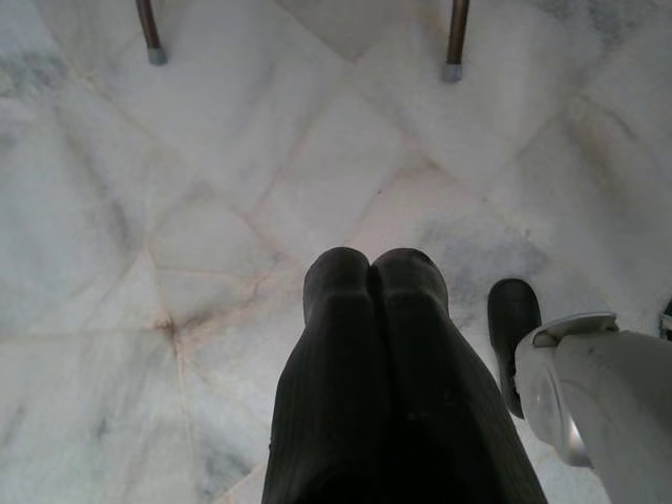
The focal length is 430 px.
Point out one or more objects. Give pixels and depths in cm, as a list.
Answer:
- marble floor [211,189]: 66.6 cm

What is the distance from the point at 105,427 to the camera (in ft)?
2.247

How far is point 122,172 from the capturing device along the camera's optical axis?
690 millimetres

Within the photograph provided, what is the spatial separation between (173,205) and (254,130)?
0.177 metres

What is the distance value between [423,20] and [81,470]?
35.69 inches

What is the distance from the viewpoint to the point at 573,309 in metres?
0.593

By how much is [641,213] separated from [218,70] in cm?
66.8

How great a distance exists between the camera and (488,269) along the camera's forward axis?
0.608 metres

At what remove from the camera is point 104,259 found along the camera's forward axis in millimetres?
690

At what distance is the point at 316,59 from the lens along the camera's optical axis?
25.57 inches

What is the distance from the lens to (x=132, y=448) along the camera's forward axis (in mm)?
676

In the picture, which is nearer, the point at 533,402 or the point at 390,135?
the point at 533,402

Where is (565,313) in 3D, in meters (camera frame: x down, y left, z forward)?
(0.089, -0.321, 0.594)

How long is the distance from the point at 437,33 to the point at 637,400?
583 millimetres

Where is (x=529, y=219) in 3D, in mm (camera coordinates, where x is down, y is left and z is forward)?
(-44, -273, 602)

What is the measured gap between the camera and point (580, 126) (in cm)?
59.9

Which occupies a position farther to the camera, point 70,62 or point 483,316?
point 70,62
